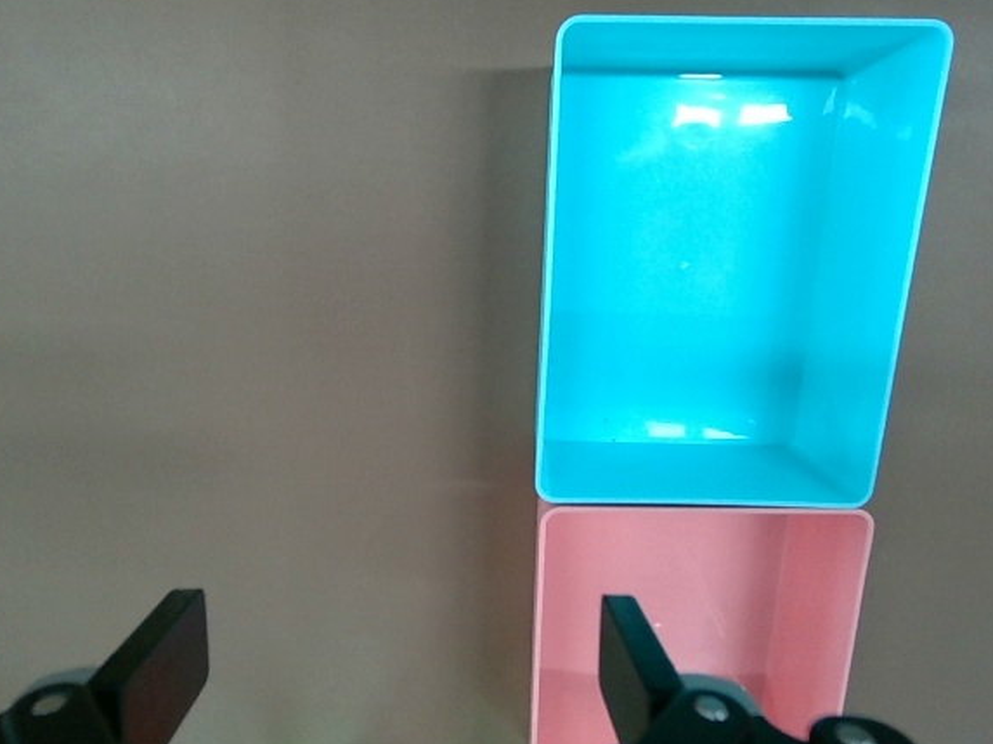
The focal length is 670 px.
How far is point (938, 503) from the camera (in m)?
0.579
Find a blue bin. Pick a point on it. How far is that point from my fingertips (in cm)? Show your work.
Where the fingertips would meet: at (408, 609), depth ~ 16.4 cm
Blue bin: at (739, 162), depth ~ 51.9 cm
Forward = object depth - fingertip depth = 51.9 - 16.4 = 35.5 cm
Right of the fingertips ~ 23.3 cm
Down from the fingertips ~ -21.8 cm
Straight-line distance = sqrt(forward**2 + right**2 + down**2) = sqrt(35.5**2 + 23.3**2 + (-21.8)**2) = 47.7 cm
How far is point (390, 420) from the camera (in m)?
0.574
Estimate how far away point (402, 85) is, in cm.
51.2
